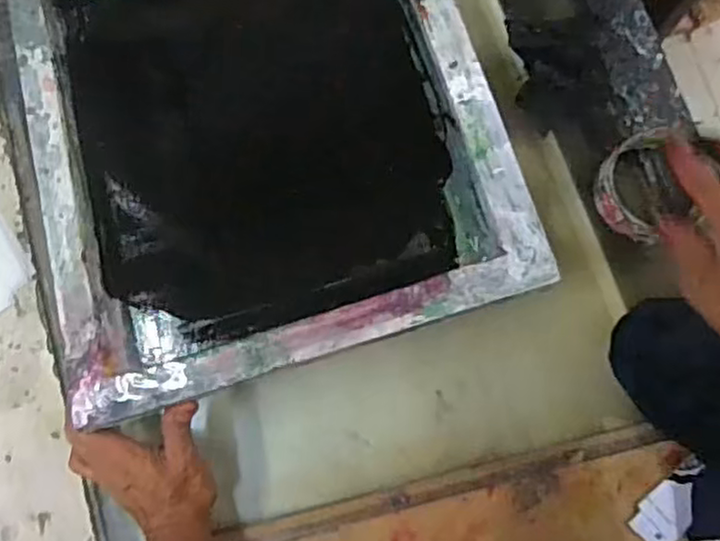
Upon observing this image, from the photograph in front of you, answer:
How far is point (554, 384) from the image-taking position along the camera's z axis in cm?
59.6

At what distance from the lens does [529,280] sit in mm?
471

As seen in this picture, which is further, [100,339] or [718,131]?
[718,131]

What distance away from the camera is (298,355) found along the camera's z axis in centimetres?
47.2

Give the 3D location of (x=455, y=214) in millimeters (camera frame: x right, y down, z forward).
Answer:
(72, -44, 522)

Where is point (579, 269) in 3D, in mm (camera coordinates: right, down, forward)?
(189, -2, 599)

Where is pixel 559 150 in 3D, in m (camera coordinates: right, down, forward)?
(0.172, -0.105, 0.591)

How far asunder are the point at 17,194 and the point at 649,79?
561 millimetres

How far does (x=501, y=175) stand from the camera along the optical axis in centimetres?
48.9

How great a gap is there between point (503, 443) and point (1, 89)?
55.0 centimetres

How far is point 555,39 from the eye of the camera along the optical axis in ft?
1.875

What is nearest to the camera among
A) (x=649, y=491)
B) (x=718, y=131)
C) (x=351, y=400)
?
(x=649, y=491)

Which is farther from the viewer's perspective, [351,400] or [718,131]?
[718,131]

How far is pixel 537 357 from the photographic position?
59.9 centimetres

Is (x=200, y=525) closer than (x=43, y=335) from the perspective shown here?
Yes

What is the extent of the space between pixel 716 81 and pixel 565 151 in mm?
955

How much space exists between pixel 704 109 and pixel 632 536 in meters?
1.091

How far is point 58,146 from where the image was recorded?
521mm

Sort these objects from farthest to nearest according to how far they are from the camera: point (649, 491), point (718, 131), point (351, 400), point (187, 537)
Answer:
point (718, 131)
point (351, 400)
point (649, 491)
point (187, 537)

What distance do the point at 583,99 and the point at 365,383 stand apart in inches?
12.13

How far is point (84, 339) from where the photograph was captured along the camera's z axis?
48.5 centimetres

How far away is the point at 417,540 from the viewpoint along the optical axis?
54.6 centimetres

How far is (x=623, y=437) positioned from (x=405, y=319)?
221 mm
